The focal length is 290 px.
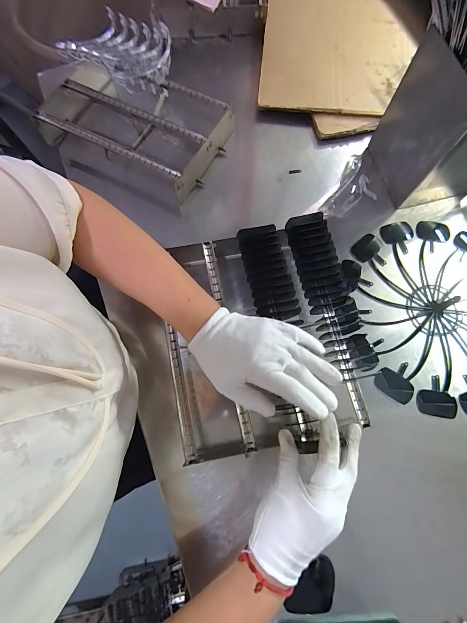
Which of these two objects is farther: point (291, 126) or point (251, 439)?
point (291, 126)

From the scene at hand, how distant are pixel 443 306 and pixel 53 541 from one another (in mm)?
571

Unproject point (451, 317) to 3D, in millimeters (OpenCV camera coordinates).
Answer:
(361, 9, 473)

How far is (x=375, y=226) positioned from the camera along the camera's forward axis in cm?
52.3

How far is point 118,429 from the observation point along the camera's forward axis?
30.0cm

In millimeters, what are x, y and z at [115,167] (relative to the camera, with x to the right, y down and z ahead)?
(-239, -291, 578)

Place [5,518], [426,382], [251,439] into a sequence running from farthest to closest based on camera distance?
[426,382]
[251,439]
[5,518]

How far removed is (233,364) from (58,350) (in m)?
0.160

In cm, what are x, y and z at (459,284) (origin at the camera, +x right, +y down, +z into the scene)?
(38.9, -4.7, 49.1)

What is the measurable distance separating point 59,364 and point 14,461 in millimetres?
74

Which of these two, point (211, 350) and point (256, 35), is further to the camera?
point (256, 35)

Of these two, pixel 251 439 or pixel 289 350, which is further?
pixel 251 439

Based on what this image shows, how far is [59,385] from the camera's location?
252mm

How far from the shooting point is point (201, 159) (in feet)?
1.728

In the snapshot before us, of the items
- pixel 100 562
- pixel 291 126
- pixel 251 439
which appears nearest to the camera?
pixel 251 439

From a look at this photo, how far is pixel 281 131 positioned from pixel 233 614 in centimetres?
73.4

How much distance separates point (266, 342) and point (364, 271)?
0.296m

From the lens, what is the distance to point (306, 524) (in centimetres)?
26.6

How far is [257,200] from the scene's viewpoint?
55.9 cm

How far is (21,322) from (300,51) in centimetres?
81.7

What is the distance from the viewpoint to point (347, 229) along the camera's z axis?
521 millimetres

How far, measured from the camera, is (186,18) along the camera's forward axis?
24.87 inches

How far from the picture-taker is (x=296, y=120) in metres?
0.589
